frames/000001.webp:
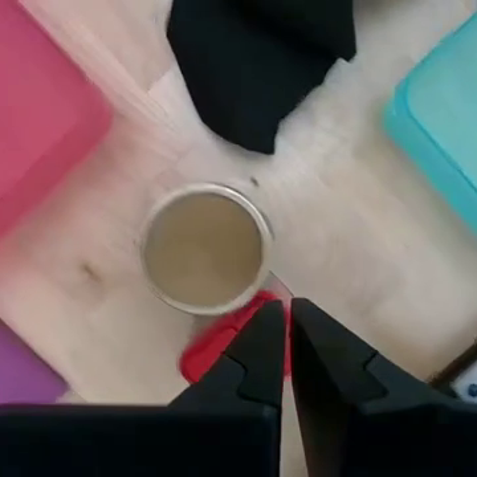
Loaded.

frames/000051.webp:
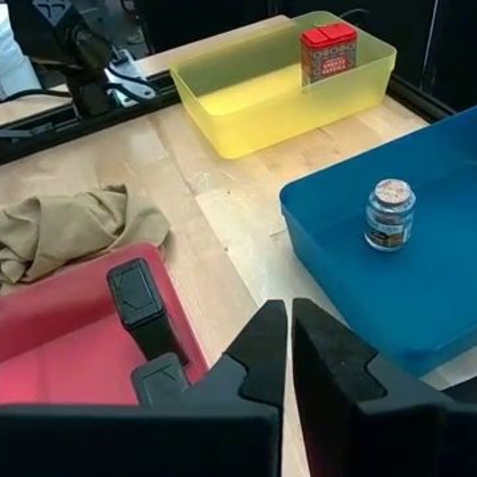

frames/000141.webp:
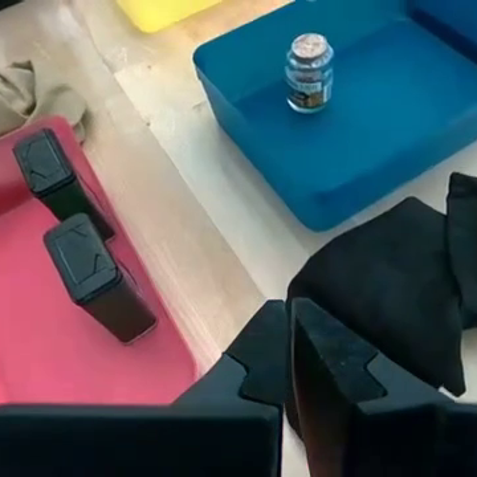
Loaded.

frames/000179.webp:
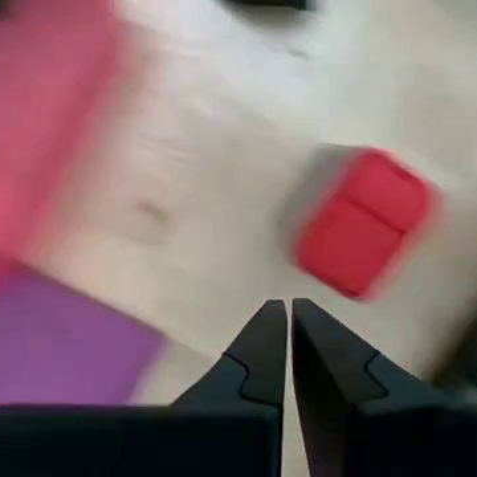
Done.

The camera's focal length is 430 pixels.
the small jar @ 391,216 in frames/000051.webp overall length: 66 millimeters
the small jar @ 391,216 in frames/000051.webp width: 39 millimeters
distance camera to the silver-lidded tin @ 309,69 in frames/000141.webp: 355 millimeters
